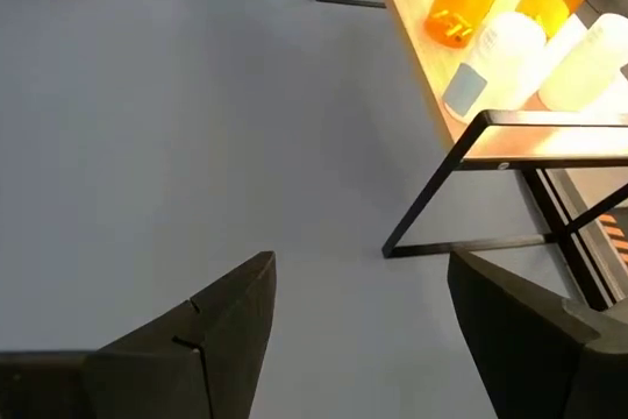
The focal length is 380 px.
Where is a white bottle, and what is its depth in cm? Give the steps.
Position in the image: (613, 41)
Endpoints: (573, 49), (611, 83)
Apparent span = sqrt((611 - 573)^2 + (83 - 49)^2) = 51 px
True span: about 3.3 cm
Distance = focal length * true span / apparent span = 380 * 3.3 / 51 = 24.6 cm
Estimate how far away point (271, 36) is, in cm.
46.9
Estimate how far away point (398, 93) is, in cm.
46.5
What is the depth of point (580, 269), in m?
0.371
